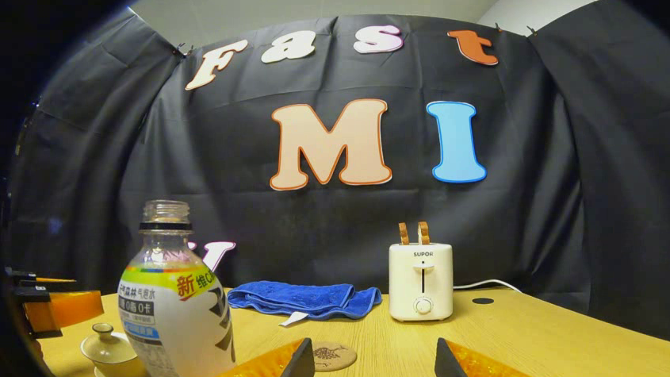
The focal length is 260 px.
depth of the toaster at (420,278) 421 millimeters.
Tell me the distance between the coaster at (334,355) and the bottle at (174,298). 295 millimeters.
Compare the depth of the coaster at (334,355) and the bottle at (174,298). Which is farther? The coaster.
